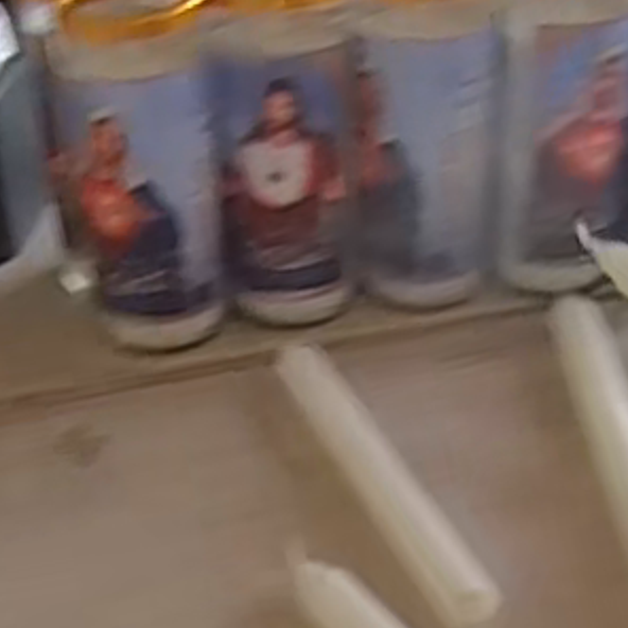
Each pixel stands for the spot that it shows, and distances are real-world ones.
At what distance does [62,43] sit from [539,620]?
358mm

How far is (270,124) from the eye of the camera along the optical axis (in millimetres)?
637

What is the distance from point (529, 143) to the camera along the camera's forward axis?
0.683m

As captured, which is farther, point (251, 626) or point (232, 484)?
point (232, 484)

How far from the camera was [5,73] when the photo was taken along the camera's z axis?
78.8 cm

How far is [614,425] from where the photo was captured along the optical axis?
0.578 metres

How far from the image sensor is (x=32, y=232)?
78.5 cm

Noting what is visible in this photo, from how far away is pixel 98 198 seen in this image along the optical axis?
625mm

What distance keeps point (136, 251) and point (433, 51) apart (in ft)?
0.597

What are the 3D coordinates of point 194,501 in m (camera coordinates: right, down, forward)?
(-0.055, 0.086, 0.572)

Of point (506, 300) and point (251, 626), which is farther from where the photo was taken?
point (506, 300)

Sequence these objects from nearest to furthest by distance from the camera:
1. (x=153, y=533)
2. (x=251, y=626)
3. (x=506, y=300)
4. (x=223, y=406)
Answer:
(x=251, y=626)
(x=153, y=533)
(x=223, y=406)
(x=506, y=300)

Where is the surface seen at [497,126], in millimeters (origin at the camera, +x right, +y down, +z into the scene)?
(97, -99, 681)

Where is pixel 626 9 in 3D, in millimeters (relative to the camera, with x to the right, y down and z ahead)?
(153, -150, 641)

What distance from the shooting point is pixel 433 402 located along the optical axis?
1.974 ft

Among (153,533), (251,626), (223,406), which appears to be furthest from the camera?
(223,406)

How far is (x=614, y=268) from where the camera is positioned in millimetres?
589

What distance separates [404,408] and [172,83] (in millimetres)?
196

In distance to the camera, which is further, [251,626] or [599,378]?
[599,378]

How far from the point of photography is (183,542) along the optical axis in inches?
21.77

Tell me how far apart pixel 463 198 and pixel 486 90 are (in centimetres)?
6.0

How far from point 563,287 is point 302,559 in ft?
0.867

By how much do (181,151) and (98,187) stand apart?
4.6cm
